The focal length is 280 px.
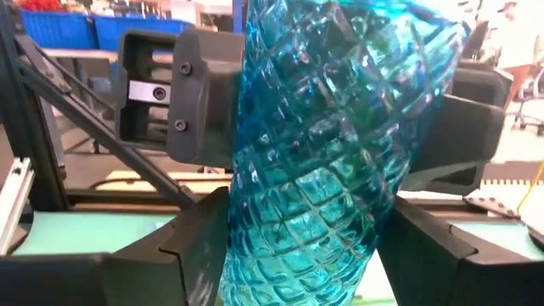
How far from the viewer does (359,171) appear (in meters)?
0.073

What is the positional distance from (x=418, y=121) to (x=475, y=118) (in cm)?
2.0

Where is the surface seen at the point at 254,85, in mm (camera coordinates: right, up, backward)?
(-6, 18, -73)

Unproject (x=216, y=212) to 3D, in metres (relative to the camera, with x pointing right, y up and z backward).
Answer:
(-0.018, -0.018, -0.083)

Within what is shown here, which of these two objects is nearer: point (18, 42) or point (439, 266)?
point (439, 266)

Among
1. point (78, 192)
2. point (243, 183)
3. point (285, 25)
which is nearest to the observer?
point (285, 25)

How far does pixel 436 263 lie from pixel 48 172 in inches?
18.64

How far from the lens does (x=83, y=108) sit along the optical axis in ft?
1.155

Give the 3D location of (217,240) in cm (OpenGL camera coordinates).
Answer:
(-1.8, -2.7, -8.5)

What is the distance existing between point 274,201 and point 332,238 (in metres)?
0.021

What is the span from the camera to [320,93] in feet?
0.215

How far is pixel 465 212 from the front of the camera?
472mm

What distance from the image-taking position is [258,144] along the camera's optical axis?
3.03 inches

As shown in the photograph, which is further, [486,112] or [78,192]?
[78,192]

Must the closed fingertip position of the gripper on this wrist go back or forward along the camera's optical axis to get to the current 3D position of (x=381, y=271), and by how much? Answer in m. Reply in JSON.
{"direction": "forward", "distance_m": 0.239}

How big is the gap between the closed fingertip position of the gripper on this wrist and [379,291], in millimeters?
280

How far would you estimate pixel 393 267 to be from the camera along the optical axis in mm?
86

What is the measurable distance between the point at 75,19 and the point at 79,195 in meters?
1.672

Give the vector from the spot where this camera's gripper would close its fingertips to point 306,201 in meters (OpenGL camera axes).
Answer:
(-0.002, 0.005, 0.032)

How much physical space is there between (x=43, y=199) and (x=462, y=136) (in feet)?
1.634

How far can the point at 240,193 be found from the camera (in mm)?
87

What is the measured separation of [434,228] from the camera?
0.072 m

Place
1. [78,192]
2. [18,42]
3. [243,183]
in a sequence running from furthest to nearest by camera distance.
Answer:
[78,192]
[18,42]
[243,183]

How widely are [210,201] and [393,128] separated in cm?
5.9

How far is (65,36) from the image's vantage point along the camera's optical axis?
1637 mm

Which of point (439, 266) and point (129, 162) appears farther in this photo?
point (129, 162)

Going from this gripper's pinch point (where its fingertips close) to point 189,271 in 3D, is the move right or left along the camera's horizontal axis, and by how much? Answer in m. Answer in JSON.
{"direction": "left", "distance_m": 0.031}
